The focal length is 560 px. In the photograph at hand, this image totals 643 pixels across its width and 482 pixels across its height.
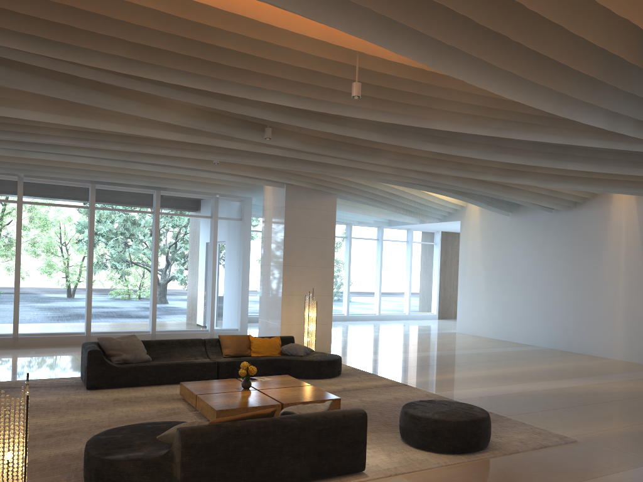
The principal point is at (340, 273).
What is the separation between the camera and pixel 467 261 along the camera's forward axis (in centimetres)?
1714

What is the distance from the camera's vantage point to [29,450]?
529cm

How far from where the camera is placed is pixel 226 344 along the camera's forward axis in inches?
367

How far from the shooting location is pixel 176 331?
1326 cm

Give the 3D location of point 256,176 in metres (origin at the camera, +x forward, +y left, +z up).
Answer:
(10.38, 1.57, 1.80)

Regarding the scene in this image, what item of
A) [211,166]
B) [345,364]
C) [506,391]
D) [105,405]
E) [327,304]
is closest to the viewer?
[105,405]

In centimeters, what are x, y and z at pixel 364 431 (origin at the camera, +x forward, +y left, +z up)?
(497, -21, -141)

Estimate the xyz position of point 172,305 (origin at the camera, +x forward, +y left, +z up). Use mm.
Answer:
(13261, 4011, -767)

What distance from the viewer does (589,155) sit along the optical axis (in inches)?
328

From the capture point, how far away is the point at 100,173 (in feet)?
37.6

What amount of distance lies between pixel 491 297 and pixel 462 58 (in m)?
12.2

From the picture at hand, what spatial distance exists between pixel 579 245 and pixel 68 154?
37.4 feet

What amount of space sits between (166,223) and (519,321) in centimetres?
962

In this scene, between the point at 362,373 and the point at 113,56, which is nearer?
the point at 113,56

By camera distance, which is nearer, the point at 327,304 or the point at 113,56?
the point at 113,56

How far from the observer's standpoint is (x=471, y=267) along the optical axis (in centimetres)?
1696

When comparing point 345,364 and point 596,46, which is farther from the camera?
point 345,364

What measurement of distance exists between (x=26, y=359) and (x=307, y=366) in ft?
17.3

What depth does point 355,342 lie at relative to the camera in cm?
1417

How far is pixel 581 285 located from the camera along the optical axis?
13.6 m

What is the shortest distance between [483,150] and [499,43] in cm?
329

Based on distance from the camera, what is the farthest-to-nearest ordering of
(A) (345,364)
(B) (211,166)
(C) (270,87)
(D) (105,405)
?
(A) (345,364) > (B) (211,166) > (D) (105,405) > (C) (270,87)

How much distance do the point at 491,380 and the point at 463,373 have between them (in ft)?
2.24
